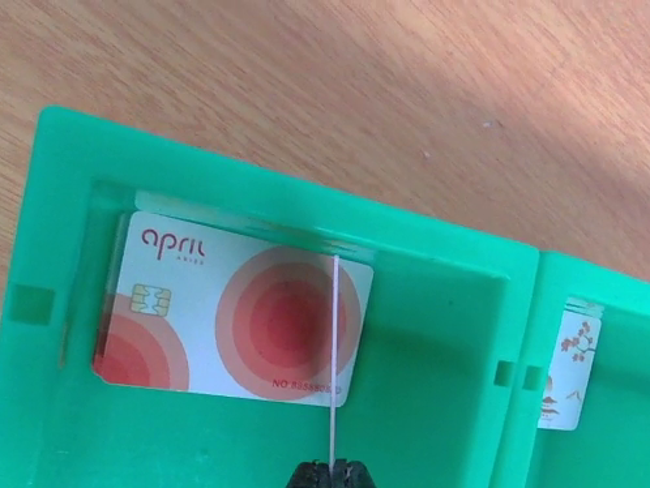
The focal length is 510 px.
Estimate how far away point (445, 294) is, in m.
0.154
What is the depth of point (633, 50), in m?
0.250
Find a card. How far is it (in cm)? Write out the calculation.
Location: (217, 312)
Opposite edges: (109, 295), (331, 320)
Size in the image = √((331 − 109)² + (320 − 295)²) = 223 px
Real size ≈ 7.4 cm
Distance from the camera = focal length × real size ÷ size in the image = 510 × 7.4 ÷ 223 = 16.9 cm
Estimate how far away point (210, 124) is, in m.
0.173
